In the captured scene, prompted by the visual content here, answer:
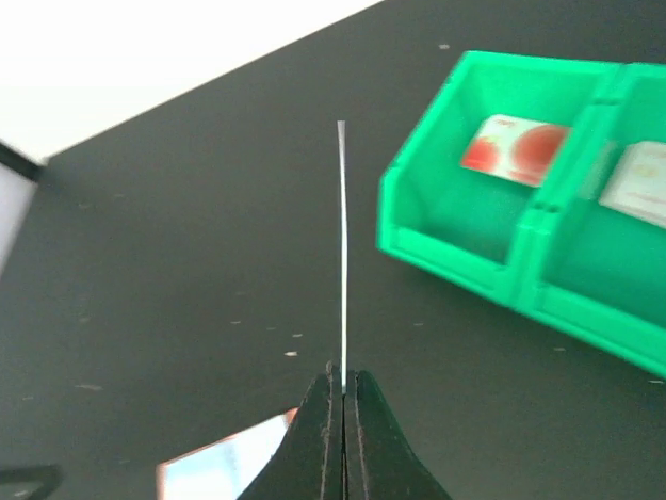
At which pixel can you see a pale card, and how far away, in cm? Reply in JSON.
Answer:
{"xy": [646, 180], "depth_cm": 30.8}

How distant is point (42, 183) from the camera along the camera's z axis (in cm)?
79.8

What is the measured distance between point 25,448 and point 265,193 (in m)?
0.420

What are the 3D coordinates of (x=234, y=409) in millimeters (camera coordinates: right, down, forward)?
(-92, 151, 391)

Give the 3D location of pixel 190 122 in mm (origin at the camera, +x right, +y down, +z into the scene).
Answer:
(-226, -202, 655)

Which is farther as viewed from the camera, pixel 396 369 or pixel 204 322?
pixel 204 322

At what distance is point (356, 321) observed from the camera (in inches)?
14.83

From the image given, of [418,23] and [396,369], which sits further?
[418,23]

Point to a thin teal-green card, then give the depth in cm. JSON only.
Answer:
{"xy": [342, 259], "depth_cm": 40.6}

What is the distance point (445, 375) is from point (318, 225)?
0.665 ft

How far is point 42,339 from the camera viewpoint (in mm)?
574

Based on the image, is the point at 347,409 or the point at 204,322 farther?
the point at 204,322

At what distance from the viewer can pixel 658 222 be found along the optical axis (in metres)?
0.297

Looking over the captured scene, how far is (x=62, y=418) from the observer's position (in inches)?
19.18

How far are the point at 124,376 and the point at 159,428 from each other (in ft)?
0.294

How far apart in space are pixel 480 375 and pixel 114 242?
0.526m

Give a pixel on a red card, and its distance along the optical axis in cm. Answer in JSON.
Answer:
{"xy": [513, 148], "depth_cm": 36.7}

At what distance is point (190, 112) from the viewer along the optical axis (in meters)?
0.668

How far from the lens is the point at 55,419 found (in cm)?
49.1

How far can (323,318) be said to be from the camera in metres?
0.393
